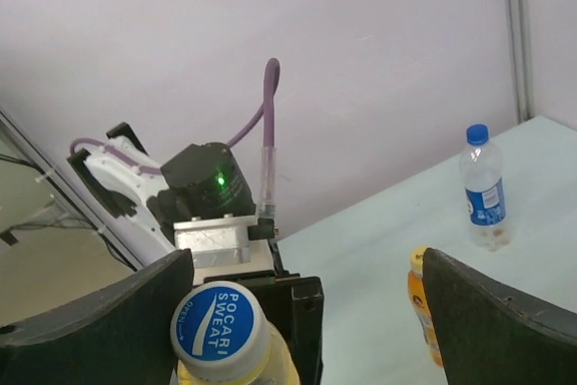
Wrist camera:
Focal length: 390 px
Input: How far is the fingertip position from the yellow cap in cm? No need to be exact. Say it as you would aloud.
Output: thirty-three centimetres
